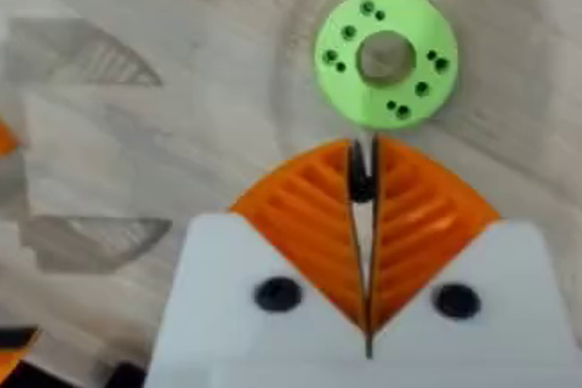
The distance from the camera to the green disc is 417 mm.
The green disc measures 91 mm across.
